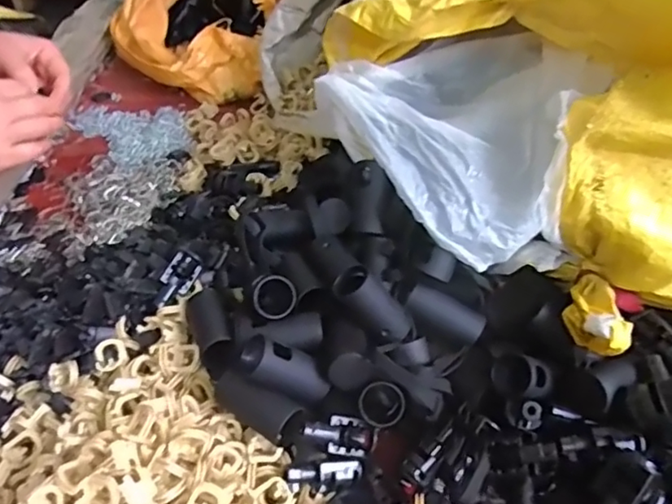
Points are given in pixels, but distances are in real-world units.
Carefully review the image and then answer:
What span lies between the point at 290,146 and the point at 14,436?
36.1 centimetres

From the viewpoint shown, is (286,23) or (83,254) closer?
(83,254)

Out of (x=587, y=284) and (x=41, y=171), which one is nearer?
(x=587, y=284)

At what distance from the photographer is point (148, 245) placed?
50.9 centimetres

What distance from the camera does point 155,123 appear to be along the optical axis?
0.68 metres

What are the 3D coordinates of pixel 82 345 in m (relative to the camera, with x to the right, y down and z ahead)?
(-0.194, 0.072, 0.441)

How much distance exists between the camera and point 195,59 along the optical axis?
0.67 meters

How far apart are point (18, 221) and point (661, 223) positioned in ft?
1.91

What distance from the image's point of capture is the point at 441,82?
481 millimetres

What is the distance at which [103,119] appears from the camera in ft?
2.25

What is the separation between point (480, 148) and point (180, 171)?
0.34 m

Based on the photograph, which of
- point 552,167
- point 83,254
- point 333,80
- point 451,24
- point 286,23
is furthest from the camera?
point 286,23

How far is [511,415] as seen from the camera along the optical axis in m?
0.41

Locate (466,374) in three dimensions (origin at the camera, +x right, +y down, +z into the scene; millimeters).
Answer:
(97, 91, 426)

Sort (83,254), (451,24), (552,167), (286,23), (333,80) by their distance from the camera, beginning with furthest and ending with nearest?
(286,23)
(83,254)
(333,80)
(451,24)
(552,167)

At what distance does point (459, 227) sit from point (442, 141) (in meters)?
0.07

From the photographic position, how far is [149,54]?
715 mm

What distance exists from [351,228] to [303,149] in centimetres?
16.8

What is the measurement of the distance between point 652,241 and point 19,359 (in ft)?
1.54

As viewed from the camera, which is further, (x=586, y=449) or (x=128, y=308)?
(x=128, y=308)

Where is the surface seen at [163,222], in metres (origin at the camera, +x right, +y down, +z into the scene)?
(-0.162, -0.028, 0.542)

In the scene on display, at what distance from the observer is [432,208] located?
0.42 m

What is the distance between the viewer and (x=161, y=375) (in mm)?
432
